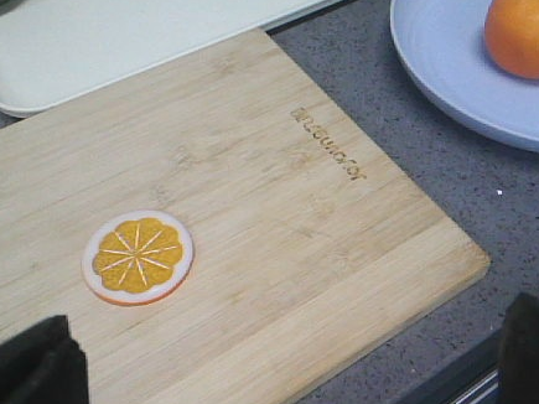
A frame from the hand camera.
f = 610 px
Input: Could you estimate how far the cutting board at 322,248 is from the camera?
Output: 0.332 m.
Input: Planning a pinch grasp: is the fruit at 138,257 narrower than the 0.074 m finger gap?
Output: Yes.
Input: How far off is the fruit at 138,257 from whoever took this picture?
Output: 0.322 m.
